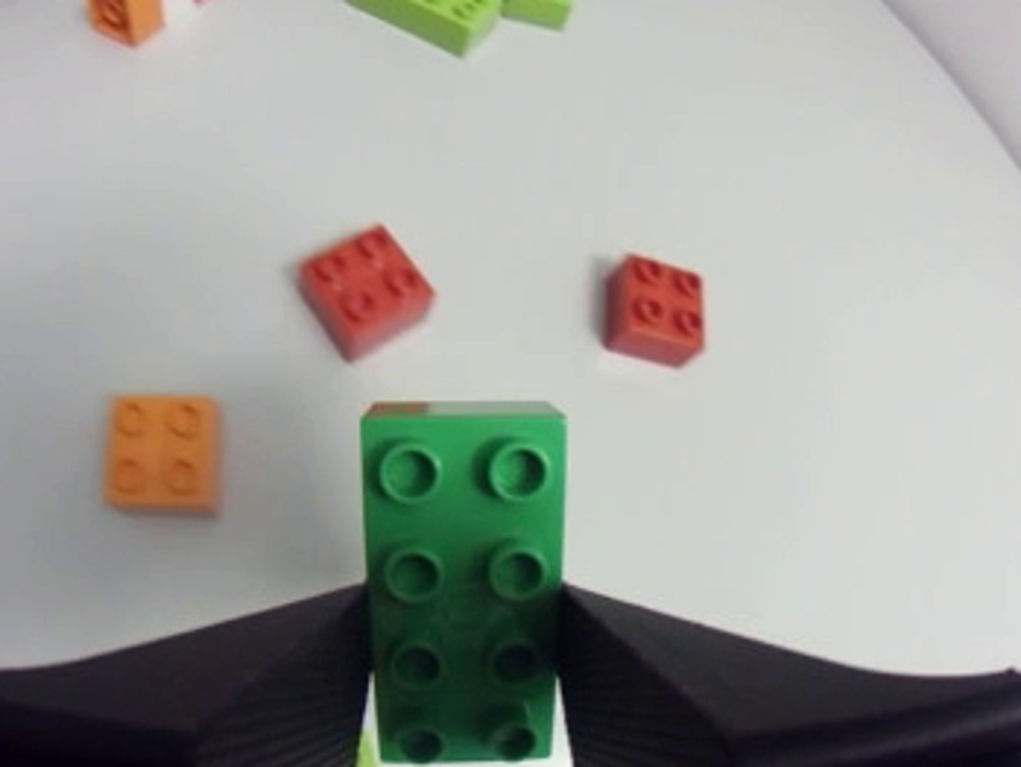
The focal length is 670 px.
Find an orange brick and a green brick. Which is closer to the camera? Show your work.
Orange brick: at (162, 452), depth ≈ 17.0 cm
Green brick: at (463, 566), depth ≈ 10.1 cm
Comparison: 10.1 < 17.0
Closer to the camera: green brick
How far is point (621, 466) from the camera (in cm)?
22.3
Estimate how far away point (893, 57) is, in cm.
39.2
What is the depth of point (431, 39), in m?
0.262
